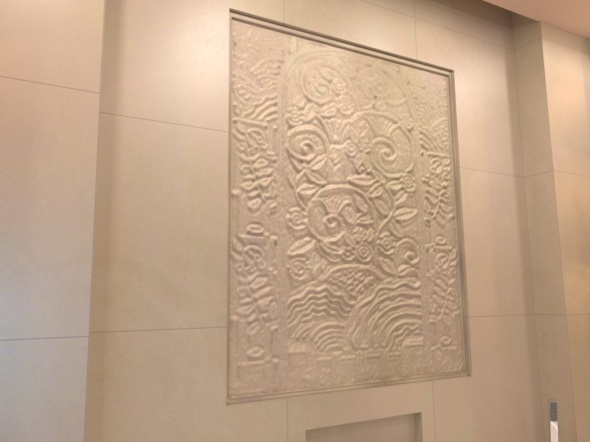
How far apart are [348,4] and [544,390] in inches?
73.3

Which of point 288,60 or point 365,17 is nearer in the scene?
point 288,60

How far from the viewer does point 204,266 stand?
1.60 metres

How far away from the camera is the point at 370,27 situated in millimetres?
2076

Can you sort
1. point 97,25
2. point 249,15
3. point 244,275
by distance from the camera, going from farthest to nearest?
1. point 249,15
2. point 244,275
3. point 97,25

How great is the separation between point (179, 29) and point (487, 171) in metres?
1.45

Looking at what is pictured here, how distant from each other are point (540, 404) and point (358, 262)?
3.70 ft

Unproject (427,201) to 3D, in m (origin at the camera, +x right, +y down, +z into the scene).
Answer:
(0.55, -0.08, 2.14)

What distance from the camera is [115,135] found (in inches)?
60.1

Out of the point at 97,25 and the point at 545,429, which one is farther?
the point at 545,429

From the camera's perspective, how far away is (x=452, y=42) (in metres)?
2.31

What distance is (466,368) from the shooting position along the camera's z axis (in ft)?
6.90

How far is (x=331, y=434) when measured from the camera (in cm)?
179

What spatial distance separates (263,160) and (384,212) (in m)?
0.55

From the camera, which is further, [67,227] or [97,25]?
[97,25]

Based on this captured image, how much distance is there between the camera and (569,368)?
2.17 m

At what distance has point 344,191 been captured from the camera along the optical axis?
194cm

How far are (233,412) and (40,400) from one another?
1.91ft

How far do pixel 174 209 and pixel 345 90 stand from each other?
0.85 metres

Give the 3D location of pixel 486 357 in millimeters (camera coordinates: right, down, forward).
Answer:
(804, 572, 2145)

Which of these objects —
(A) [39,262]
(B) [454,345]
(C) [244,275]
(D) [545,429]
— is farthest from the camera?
(D) [545,429]

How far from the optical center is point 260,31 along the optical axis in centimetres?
185

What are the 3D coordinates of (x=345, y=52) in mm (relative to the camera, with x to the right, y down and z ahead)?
(203, -670, 2031)
